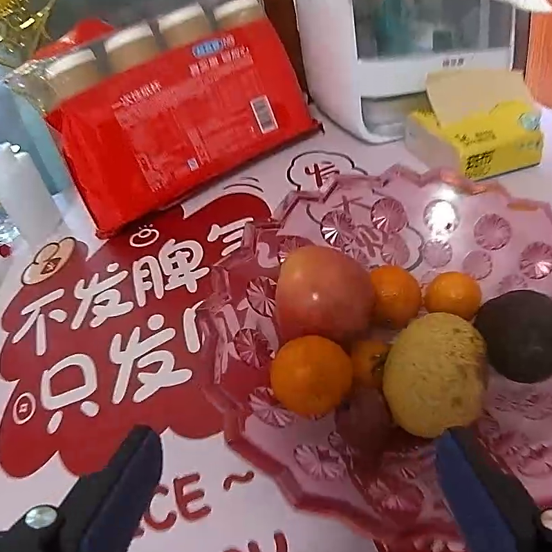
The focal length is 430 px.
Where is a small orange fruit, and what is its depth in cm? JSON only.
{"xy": [313, 369], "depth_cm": 22.4}
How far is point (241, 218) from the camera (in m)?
0.419
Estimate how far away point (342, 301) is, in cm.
24.9
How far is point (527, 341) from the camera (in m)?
0.217
